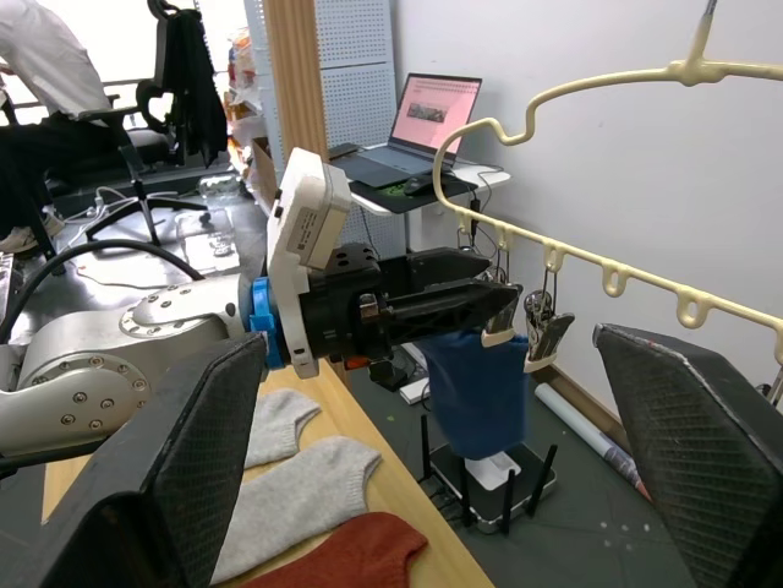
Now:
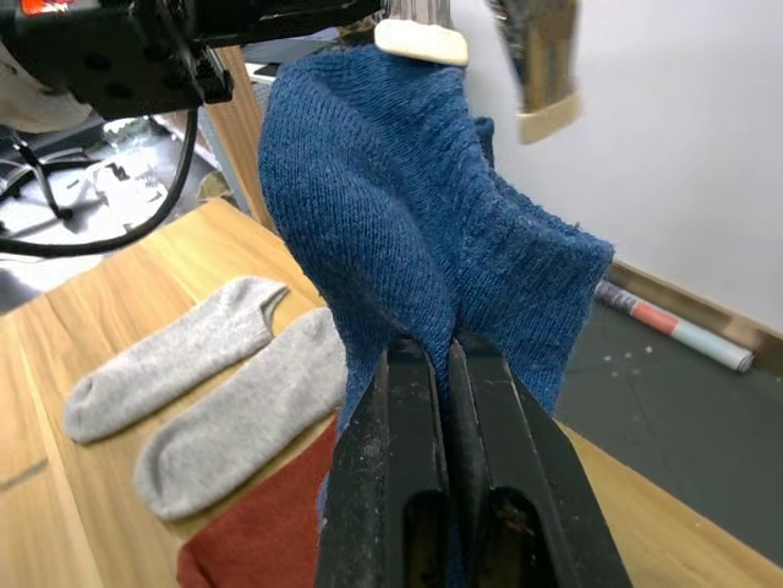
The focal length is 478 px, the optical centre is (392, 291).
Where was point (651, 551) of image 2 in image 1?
out of view
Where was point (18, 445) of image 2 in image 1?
hidden
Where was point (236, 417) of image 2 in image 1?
[253, 513]
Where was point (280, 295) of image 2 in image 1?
[312, 414]
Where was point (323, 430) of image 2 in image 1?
[317, 545]
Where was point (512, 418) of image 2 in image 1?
on the gripper
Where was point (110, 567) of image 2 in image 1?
out of view
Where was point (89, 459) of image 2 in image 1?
hidden
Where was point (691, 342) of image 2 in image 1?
hidden
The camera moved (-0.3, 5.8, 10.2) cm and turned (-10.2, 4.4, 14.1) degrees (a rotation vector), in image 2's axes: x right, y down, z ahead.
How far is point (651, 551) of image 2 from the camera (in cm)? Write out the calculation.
In image 1: out of view, so can't triangulate
Depth by eye ≈ 22.7 cm
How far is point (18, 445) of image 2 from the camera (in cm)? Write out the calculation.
In image 1: hidden, so can't triangulate
Depth by eye ≈ 36.4 cm
